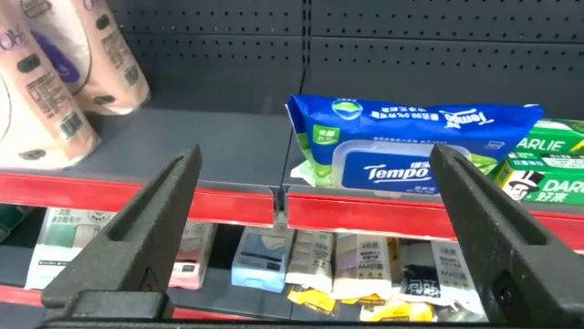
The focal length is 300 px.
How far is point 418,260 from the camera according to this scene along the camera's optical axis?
2.007ft

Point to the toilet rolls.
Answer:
[63,82]

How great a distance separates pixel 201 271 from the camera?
2.338 ft

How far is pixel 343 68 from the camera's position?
0.523 meters

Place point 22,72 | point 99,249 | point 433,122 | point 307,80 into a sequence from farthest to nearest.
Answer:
1. point 307,80
2. point 22,72
3. point 433,122
4. point 99,249

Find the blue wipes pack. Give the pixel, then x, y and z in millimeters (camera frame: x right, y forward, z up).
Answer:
[411, 145], at (105, 262, 16)

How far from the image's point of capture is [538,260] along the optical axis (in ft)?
0.244

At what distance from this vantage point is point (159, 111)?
1.470ft

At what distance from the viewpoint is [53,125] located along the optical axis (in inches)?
13.80

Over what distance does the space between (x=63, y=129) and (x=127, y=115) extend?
0.093m

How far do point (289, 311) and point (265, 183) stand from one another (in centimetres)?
45.8

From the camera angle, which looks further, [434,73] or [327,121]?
[434,73]

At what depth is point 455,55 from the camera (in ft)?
1.645

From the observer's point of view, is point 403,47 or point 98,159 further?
point 403,47

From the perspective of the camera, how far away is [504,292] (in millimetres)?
82

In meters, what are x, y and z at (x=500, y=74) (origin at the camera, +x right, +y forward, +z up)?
(0.355, 0.509, 0.153)

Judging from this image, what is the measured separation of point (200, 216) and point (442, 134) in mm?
282

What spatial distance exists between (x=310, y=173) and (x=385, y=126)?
0.374 ft

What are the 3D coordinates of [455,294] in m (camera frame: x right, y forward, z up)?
(0.307, 0.560, -0.244)
